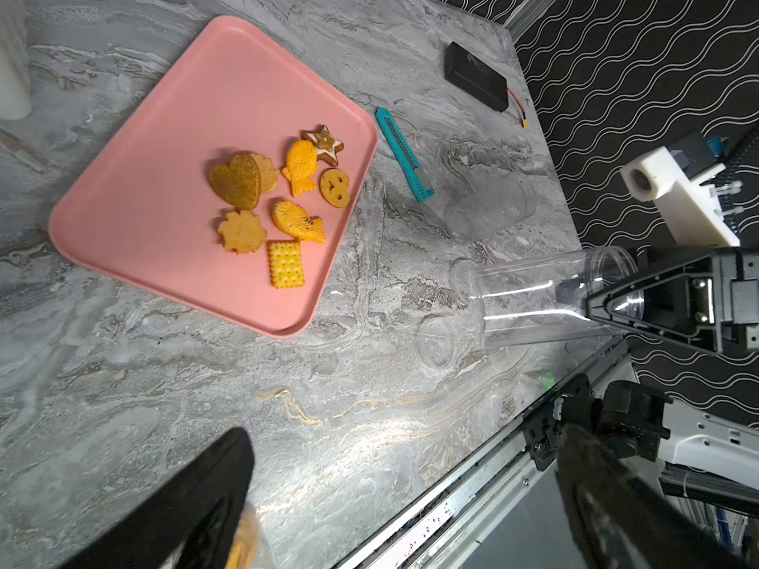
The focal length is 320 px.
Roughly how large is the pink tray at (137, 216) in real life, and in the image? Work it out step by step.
Actual span ≈ 31.2 cm
Opposite edges: (170, 297), (268, 37)
Span in pixels = √((268 − 170)² + (297 − 37)²) = 278 px
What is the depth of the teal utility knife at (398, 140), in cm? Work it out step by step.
Actual span ≈ 14.1 cm
Opposite edges: (381, 107), (427, 197)
Span in pixels = √((427 − 381)² + (197 − 107)²) = 101 px
Distance = focal length × actual span ÷ span in pixels = 320 × 14.1 ÷ 101 = 44.7 cm
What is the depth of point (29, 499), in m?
0.218
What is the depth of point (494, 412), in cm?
46.4
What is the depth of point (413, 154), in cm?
48.0
